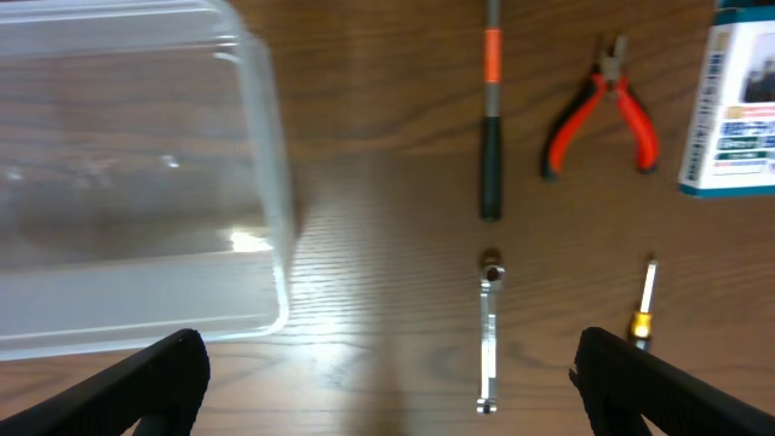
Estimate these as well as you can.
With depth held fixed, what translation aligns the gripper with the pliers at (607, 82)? Go 161 mm to the right and 42 mm up.
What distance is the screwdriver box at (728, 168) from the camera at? Depth: 291 mm.
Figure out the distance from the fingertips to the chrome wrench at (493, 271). Roughly 250 mm.
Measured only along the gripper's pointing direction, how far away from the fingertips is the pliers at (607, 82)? Approx. 228 mm.
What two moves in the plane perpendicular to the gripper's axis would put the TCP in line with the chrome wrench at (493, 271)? The alignment correction needed for the chrome wrench at (493, 271) in the gripper's own frame is 90 mm to the right and 107 mm down.
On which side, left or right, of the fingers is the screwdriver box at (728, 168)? Right, judging by the image.
